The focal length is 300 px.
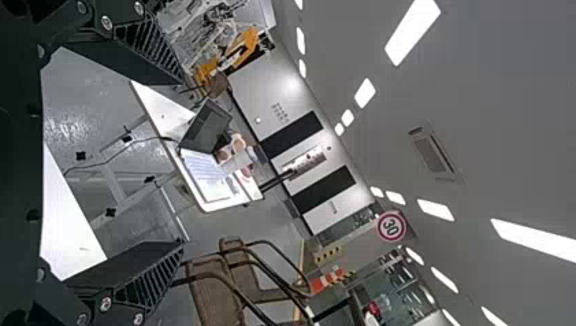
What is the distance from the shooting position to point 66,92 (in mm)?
2056

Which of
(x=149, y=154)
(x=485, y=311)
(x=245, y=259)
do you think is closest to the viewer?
(x=245, y=259)

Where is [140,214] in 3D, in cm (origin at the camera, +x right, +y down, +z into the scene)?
(-96.9, 33.7, 195.8)

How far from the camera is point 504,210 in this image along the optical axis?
3.250m

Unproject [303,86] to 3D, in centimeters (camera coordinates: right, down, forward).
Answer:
(44.6, -223.6, 872.7)

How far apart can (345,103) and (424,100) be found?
3.426 m

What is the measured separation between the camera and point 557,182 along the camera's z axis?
2333mm

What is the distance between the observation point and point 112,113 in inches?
97.67

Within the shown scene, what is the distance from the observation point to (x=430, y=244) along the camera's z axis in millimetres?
6821

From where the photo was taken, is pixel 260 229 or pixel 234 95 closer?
pixel 260 229

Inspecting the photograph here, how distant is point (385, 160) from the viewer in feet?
21.488

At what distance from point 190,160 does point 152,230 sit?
1.056 m

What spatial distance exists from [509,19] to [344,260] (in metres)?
6.828

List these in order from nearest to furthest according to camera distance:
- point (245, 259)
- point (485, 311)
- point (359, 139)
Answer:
point (245, 259) → point (485, 311) → point (359, 139)

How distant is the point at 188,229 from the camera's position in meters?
2.555

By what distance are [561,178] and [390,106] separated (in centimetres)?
267.1

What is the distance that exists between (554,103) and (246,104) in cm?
740.6

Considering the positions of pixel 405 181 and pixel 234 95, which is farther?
pixel 234 95

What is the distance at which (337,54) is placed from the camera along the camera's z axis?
5.695 m

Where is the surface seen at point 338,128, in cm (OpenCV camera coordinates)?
(154.1, -106.2, 902.1)

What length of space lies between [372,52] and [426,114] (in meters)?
1.214

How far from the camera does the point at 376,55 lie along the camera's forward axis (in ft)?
13.709

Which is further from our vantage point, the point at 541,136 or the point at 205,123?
the point at 541,136
